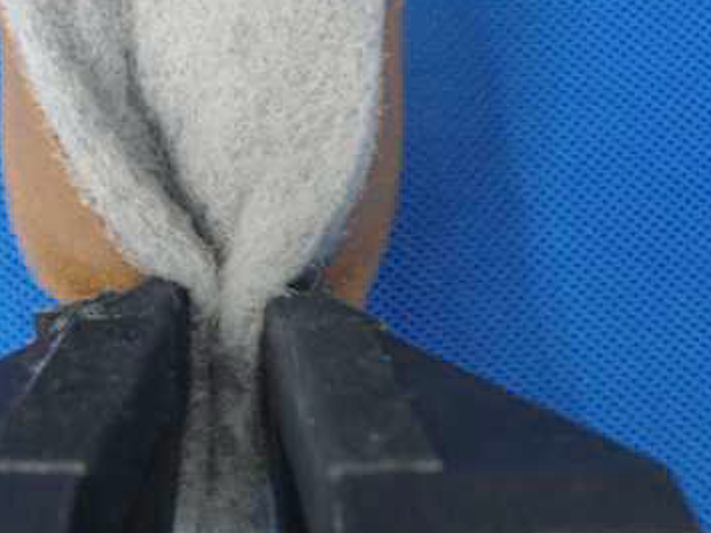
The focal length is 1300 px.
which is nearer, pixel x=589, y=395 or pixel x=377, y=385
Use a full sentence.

Of pixel x=589, y=395 and pixel x=377, y=385, the lower depth value goes to pixel x=377, y=385.

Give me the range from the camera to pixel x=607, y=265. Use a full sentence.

The photo places pixel x=607, y=265 at a depth of 198 millimetres.

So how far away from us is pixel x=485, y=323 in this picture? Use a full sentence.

From the lens, pixel x=485, y=323 is about 194 millimetres away.

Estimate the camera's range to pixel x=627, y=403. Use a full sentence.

The camera's distance to pixel x=627, y=403 comes out to 195 millimetres.

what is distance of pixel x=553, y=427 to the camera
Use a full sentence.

Judging by eye, pixel x=553, y=427 is 96 millimetres from the camera.

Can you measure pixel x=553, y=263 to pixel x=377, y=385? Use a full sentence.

A straight line from pixel x=553, y=263 to pixel x=377, y=385 would be 97 millimetres long.

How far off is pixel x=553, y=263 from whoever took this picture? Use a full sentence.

Seen from the camera, pixel x=553, y=263 lies at a depth of 196 millimetres.

